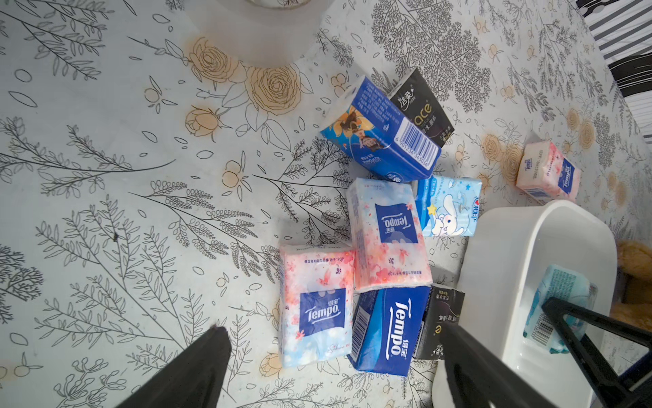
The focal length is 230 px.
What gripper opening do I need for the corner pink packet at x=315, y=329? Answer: about 2.0 in
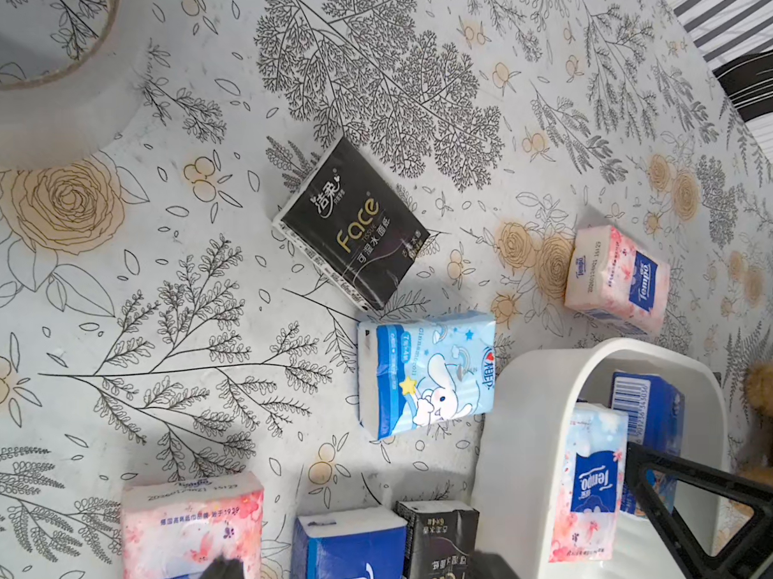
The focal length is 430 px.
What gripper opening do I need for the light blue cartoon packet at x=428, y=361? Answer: about 1.9 in
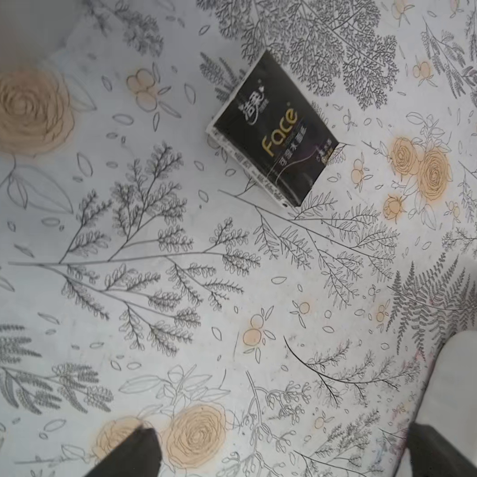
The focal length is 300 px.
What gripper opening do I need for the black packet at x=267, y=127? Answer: about 2.4 in
